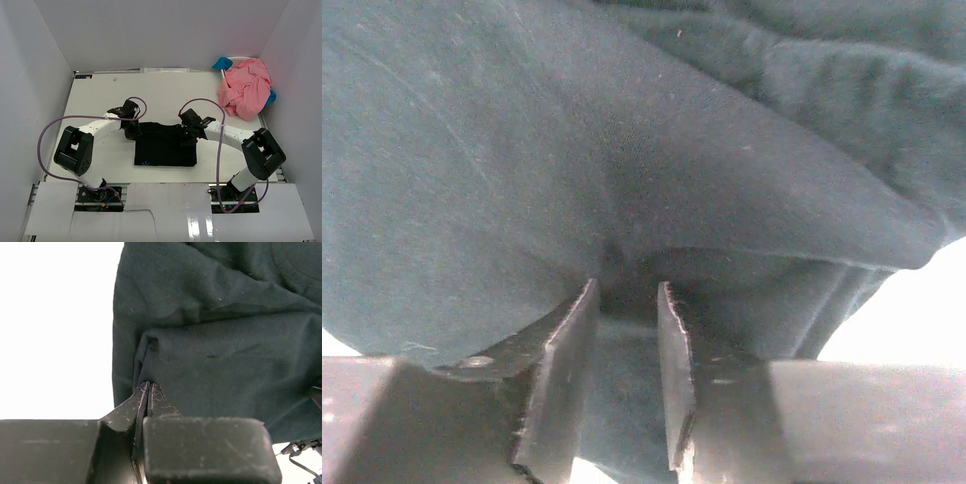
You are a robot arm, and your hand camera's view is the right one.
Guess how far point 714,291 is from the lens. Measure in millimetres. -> 131 millimeters.
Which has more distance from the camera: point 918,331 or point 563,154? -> Point 918,331.
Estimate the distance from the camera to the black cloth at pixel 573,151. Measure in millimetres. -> 123 millimeters.
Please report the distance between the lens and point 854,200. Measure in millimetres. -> 94 millimeters.
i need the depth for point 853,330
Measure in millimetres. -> 156 millimeters.
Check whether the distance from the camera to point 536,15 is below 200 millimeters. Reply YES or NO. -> YES.
